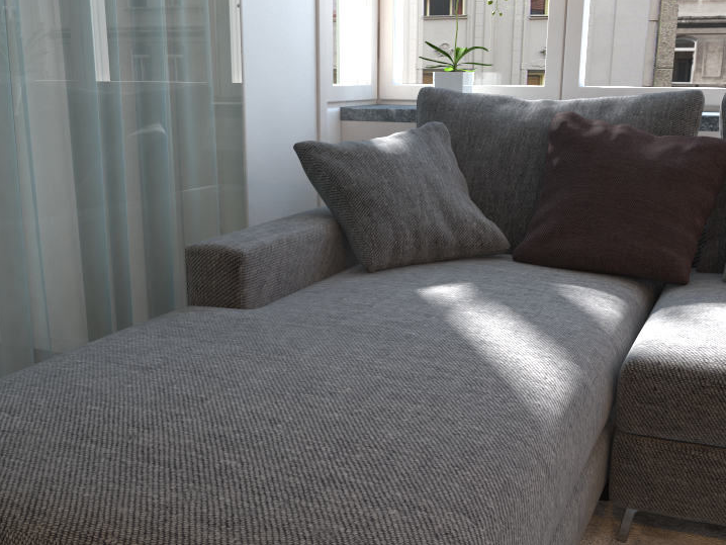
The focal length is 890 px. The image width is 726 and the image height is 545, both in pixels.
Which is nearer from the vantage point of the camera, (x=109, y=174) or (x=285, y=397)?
(x=285, y=397)

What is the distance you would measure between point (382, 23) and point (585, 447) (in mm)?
2233

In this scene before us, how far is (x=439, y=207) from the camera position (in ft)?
7.82

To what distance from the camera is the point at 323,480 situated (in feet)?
3.62

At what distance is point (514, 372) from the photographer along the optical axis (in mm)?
1513

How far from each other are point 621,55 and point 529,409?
5892 cm

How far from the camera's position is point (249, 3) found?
8.37ft

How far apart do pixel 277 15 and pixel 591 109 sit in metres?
0.96

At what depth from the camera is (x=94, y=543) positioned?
101 cm

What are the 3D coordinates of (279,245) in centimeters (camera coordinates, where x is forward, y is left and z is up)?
(209, 19, 6)

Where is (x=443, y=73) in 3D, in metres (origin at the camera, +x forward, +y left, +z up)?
(3.04, -0.27, 0.67)

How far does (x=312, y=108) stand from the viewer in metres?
2.95

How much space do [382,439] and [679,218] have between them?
1.31 meters

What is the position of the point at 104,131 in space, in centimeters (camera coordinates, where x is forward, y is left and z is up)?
(205, 58, 32)

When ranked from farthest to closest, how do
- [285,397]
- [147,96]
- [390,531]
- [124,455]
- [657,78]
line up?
[657,78] > [147,96] > [285,397] > [124,455] > [390,531]

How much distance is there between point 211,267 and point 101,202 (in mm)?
313

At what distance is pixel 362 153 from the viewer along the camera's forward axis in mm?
2393

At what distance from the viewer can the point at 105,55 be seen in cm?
203

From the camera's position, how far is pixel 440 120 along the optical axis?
2672mm

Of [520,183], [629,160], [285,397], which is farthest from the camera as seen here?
[520,183]

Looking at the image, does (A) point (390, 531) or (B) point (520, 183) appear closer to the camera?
(A) point (390, 531)

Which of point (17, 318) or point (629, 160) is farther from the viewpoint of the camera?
point (629, 160)

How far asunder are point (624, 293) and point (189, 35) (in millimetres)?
1259
